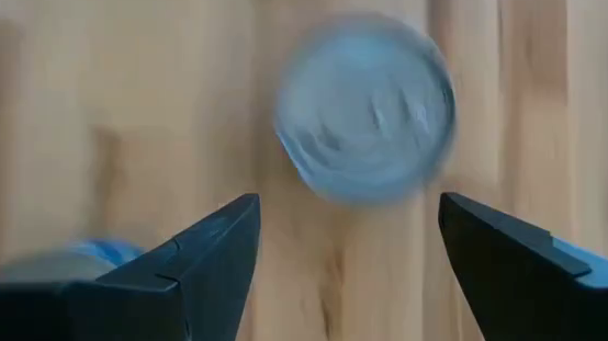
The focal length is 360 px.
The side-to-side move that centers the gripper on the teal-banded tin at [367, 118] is 1.1 cm to the right.
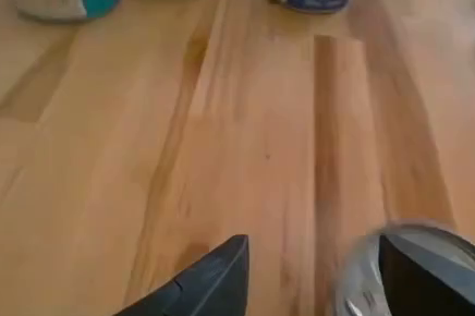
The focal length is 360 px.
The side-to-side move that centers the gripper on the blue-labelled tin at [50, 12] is 19.8 cm to the left.
